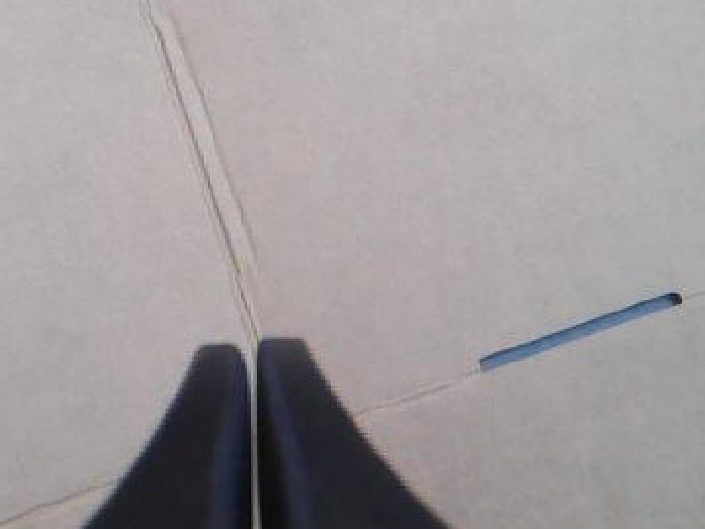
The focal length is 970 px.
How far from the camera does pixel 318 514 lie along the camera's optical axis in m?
0.081

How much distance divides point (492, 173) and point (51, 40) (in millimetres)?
149

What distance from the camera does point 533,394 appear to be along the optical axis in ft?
0.937

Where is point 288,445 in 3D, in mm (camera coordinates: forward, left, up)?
(93, 6, -17)

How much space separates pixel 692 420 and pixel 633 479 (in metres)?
0.023

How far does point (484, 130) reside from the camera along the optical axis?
30.2 centimetres

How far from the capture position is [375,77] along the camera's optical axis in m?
0.305

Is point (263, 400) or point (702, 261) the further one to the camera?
point (702, 261)

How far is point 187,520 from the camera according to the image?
8.0cm

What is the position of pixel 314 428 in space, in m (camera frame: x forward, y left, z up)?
(0.095, 0.004, -0.016)

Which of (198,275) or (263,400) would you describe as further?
(198,275)

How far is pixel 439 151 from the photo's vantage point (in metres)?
0.300

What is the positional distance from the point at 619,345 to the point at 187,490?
22.2 cm

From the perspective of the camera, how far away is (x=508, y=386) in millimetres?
286

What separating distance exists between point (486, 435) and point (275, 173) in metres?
0.097

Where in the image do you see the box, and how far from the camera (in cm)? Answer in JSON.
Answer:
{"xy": [404, 32], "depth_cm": 30.8}

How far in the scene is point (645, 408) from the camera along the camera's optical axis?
0.935 feet
